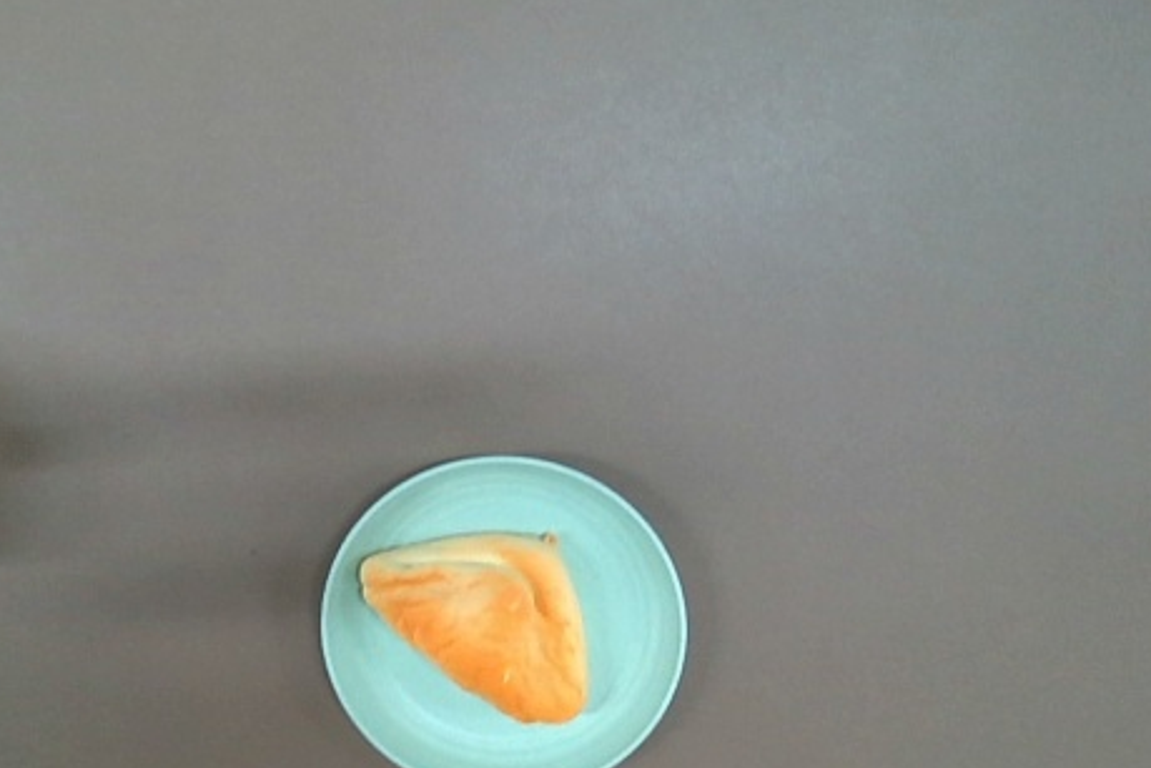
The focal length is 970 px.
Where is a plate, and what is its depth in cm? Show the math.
Position in the image: (445, 734)
Endpoints: (322, 627), (685, 627)
Span in the image = 685 - 322 = 363 px
Real span ≈ 20.1 cm
Depth = focal length · real span / span in the image = 970 · 20.1 / 363 = 53.7 cm
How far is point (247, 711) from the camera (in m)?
0.576
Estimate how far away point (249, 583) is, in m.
0.557
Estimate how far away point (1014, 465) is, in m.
0.508
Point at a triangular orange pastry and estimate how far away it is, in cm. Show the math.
Position in the image: (487, 603)
Endpoints: (394, 628), (583, 628)
Span in the image = 583 - 394 = 189 px
Real span ≈ 10.1 cm
Depth = focal length · real span / span in the image = 970 · 10.1 / 189 = 51.8 cm
